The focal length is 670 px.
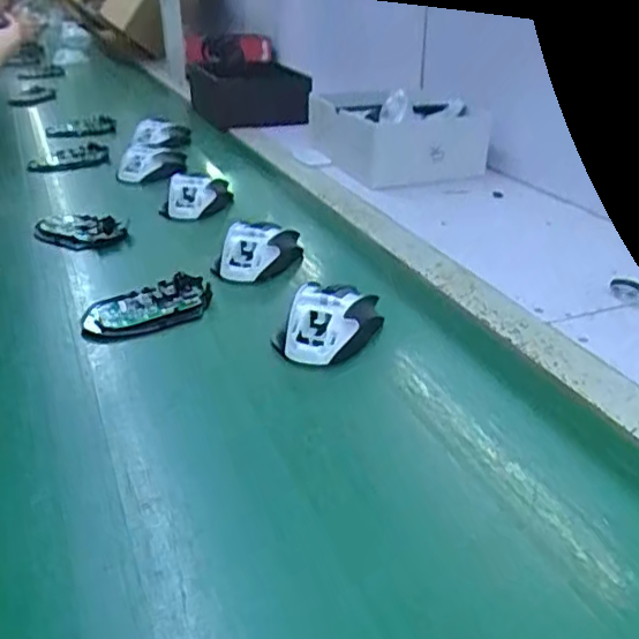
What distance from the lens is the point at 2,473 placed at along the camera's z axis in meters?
0.424

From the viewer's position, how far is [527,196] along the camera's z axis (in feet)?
2.996

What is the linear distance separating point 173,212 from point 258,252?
0.606 feet

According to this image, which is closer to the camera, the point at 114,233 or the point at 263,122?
the point at 114,233

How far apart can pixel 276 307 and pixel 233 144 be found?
20.20 inches

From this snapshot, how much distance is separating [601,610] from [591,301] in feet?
1.182

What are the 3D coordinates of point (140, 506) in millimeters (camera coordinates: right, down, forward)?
(-104, 109, 390)

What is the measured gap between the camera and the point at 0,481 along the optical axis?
41.9cm

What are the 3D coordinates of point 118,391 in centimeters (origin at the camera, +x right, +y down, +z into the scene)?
(-14.8, 5.3, 49.2)

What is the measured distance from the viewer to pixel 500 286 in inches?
25.99

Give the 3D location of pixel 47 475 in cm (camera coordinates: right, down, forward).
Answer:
(-17.0, 9.8, 41.8)

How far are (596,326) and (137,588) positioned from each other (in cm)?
44.1

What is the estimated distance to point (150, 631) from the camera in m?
0.322

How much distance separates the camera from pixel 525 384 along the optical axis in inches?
19.95

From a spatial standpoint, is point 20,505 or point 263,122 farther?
point 263,122

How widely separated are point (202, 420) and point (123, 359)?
0.107 meters

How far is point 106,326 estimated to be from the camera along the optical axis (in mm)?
570

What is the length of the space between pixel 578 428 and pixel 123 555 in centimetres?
30.6

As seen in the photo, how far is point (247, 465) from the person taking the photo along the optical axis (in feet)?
1.402

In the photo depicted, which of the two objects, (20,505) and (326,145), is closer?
(20,505)

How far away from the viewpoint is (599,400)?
1.607 feet

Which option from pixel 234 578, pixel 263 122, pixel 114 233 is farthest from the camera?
pixel 263 122

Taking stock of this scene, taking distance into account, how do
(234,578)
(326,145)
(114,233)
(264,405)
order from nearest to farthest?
(234,578), (264,405), (114,233), (326,145)
